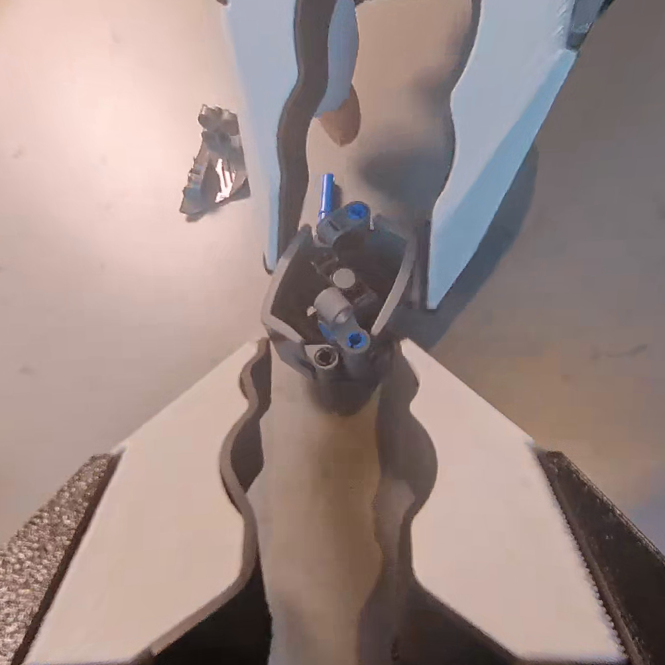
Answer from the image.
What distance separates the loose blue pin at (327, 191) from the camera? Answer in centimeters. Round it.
About 19 cm.

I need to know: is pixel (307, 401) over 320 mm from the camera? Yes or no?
No.

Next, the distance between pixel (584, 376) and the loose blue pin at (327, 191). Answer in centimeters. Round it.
About 11 cm.

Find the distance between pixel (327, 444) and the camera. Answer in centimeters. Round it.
About 16 cm.

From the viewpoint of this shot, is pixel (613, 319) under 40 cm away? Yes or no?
Yes.

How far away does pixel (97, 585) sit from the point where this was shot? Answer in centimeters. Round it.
About 7 cm.

